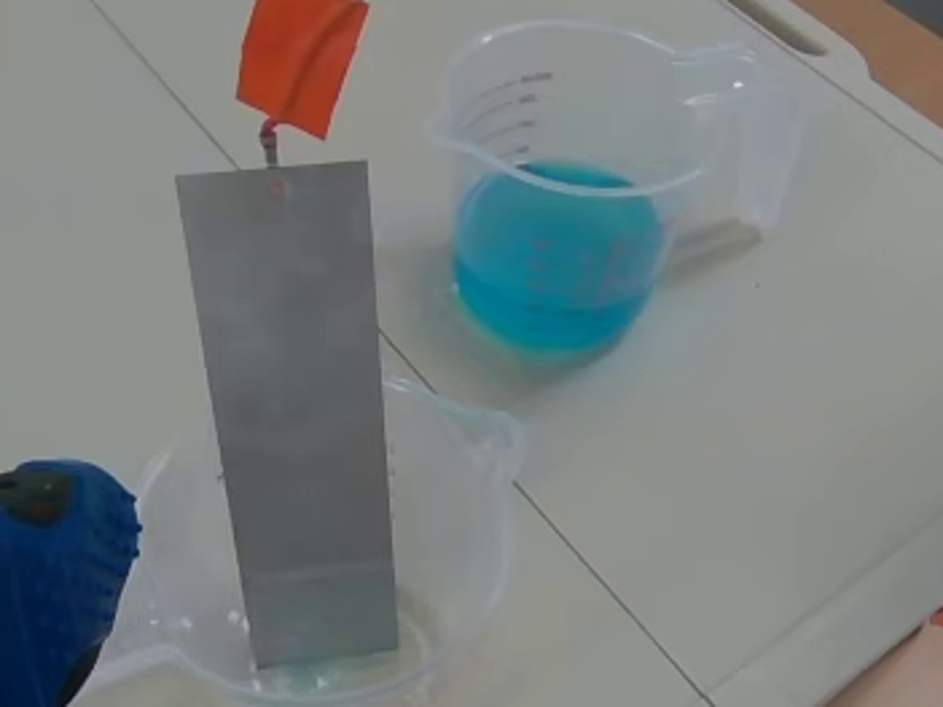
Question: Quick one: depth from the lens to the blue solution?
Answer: 0.35 metres

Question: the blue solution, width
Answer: 0.07 metres

